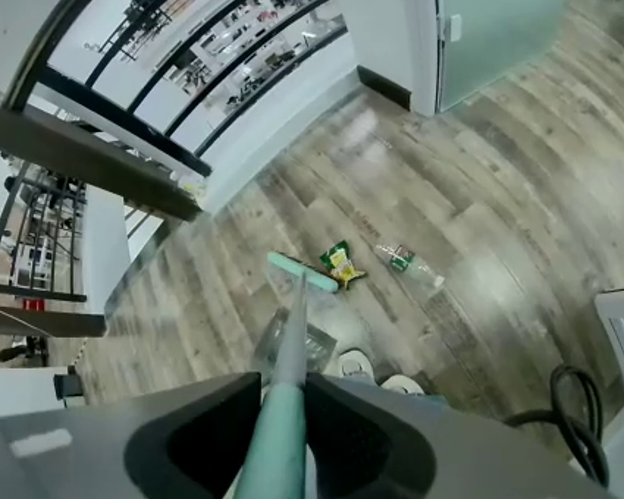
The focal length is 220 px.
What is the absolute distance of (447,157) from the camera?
0.762m

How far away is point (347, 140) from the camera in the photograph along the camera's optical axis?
3.040ft

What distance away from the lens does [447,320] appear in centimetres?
64.2

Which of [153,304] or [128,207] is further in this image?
[128,207]

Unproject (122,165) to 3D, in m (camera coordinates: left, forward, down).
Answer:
(0.761, 0.702, -0.367)

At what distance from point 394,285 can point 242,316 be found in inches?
24.49

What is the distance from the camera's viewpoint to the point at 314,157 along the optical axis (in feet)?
3.158

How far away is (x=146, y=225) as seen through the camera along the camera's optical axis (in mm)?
2950

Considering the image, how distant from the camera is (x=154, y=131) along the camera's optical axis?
731 mm

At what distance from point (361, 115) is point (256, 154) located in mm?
514

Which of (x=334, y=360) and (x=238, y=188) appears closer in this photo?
(x=334, y=360)

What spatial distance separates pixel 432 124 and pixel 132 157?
4.188ft

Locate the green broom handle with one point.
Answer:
(272, 474)

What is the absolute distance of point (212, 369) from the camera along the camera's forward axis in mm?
893

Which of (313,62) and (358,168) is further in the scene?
(313,62)

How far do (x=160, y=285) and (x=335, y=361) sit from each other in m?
1.110

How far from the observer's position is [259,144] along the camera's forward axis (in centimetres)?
97.6

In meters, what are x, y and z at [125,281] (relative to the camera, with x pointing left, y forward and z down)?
(1.416, 1.347, 0.221)
